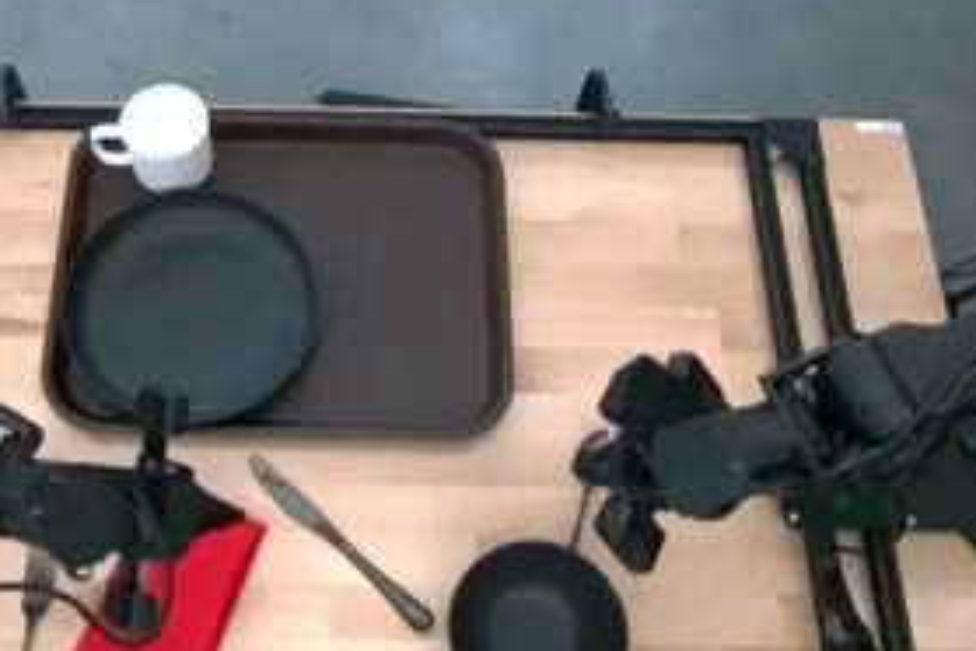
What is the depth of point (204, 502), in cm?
84.8
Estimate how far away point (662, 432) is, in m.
0.777
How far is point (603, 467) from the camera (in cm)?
85.4
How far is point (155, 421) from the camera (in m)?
0.819
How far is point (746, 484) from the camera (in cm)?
67.8
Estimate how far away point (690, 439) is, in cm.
70.1
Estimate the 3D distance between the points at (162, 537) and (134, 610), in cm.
8.7
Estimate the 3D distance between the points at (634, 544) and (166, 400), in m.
0.347
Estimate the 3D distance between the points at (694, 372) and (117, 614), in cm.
47.1
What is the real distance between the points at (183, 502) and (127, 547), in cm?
5.2
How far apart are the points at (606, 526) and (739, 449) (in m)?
0.130
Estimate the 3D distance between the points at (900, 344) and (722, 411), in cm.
13.2
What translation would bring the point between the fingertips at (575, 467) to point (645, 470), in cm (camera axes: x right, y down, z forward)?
3.2, -1.0, -8.5
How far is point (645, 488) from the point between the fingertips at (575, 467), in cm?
9.4
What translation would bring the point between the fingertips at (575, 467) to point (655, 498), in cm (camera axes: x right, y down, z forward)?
3.7, 0.9, -9.5
